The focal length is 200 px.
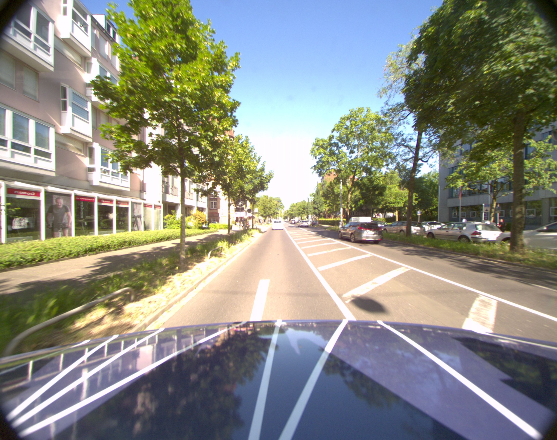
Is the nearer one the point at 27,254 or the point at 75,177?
the point at 27,254

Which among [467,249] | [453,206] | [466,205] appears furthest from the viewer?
[453,206]

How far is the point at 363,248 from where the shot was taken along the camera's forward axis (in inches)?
432

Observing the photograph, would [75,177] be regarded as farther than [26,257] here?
Yes

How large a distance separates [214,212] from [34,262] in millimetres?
39915

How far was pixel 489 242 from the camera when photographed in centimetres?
1046

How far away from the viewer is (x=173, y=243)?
474 inches

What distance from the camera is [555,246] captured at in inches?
303

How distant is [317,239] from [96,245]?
1312 cm

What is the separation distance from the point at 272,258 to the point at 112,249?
678 centimetres

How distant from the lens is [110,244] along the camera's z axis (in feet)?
27.3

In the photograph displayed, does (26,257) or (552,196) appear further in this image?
(552,196)

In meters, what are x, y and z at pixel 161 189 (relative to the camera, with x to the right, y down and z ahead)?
(-11.44, -3.16, 18.98)

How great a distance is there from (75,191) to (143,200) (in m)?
6.01

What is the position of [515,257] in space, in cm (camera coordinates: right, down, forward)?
(878, 133, 728)

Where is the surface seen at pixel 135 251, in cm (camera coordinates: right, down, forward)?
(-669, 136, 911)

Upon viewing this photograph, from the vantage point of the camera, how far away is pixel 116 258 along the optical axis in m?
7.43

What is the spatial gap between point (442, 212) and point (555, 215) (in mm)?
18380

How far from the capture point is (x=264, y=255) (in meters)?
9.59

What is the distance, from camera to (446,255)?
30.9 feet

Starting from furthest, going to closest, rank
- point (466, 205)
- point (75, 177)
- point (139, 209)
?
point (466, 205)
point (139, 209)
point (75, 177)

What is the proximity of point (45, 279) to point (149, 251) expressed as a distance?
13.6 ft

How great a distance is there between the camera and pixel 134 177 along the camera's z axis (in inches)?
687
